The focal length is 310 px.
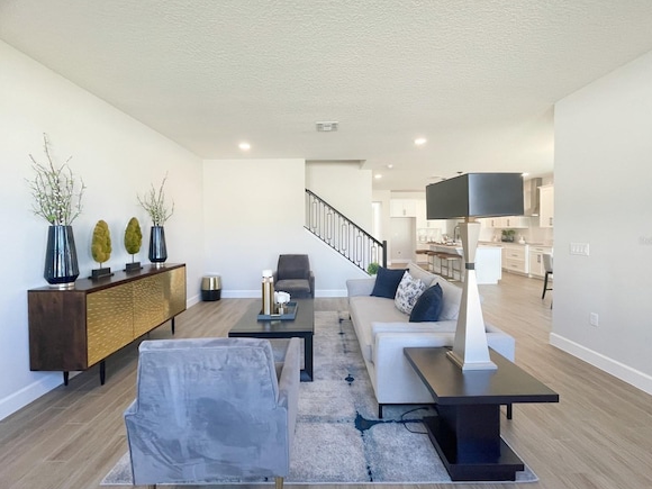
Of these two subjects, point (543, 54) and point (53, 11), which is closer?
point (53, 11)

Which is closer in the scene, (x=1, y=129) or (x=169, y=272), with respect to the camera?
(x=1, y=129)

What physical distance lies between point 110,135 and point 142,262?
160cm

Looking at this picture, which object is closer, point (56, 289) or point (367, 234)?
point (56, 289)

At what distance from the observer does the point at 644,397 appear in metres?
2.56

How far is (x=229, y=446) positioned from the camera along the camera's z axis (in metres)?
1.41

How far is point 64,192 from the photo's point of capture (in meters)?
2.77

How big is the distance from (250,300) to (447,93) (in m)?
4.66

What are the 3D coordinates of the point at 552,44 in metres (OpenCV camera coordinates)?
(1.72, -1.53, 2.38)

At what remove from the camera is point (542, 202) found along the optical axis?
8156 millimetres

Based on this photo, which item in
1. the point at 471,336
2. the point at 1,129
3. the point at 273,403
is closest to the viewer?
the point at 273,403

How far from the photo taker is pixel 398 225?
12.4m

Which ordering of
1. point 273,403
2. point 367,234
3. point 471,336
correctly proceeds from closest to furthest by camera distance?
point 273,403
point 471,336
point 367,234

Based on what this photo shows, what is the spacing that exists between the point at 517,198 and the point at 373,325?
128 centimetres

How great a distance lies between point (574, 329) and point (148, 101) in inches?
204

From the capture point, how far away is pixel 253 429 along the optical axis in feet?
4.61

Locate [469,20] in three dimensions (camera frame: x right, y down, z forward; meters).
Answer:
(0.96, -1.51, 2.09)

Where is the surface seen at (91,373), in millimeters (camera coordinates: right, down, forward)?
(-2254, 1239, 2969)

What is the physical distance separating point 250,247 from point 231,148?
1.95m

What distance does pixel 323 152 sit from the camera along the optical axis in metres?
5.67

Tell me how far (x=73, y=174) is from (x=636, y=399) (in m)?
5.23

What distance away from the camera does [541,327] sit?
429cm

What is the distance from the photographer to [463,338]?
1.89m
